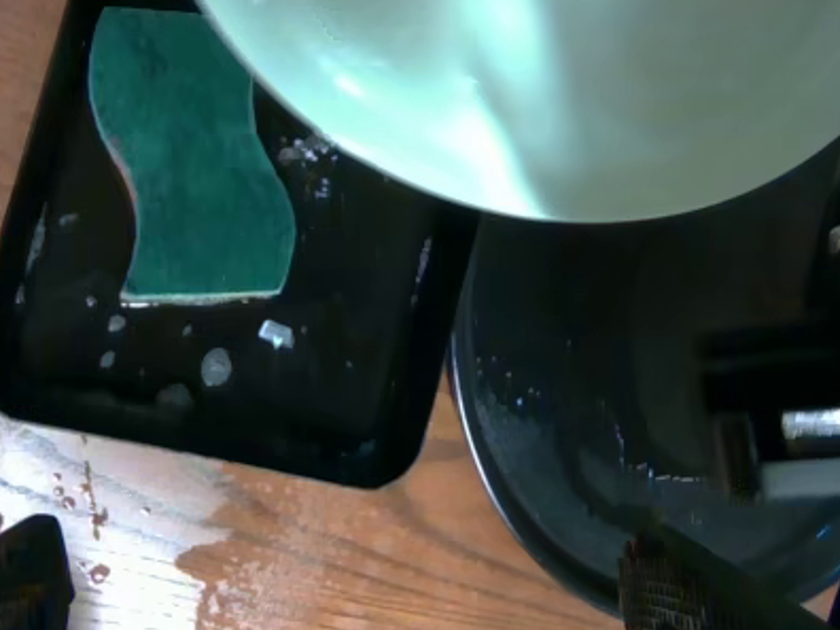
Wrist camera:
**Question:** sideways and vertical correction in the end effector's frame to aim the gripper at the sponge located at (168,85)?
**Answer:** left: 2.8 in, then up: 1.3 in

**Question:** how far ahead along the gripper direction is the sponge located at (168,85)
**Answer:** 8.6 in

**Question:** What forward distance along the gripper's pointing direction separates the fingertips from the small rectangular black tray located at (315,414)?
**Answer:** 8.0 in

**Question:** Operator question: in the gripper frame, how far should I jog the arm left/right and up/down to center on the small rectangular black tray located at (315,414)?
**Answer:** left: 0.6 in, then down: 4.6 in

